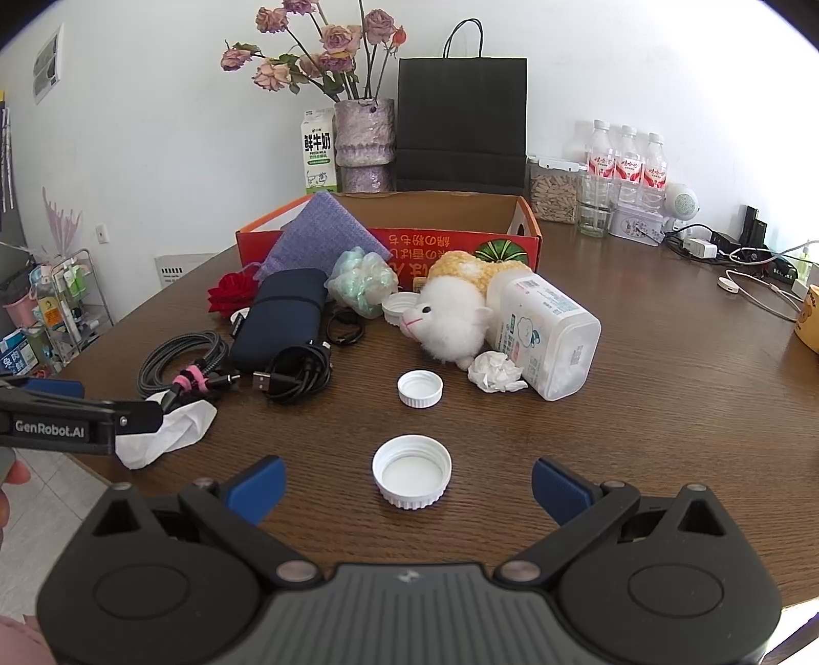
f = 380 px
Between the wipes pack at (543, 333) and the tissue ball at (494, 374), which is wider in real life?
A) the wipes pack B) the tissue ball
A
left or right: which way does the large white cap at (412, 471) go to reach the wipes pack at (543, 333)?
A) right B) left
A
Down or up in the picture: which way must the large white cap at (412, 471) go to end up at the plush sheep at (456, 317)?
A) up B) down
A
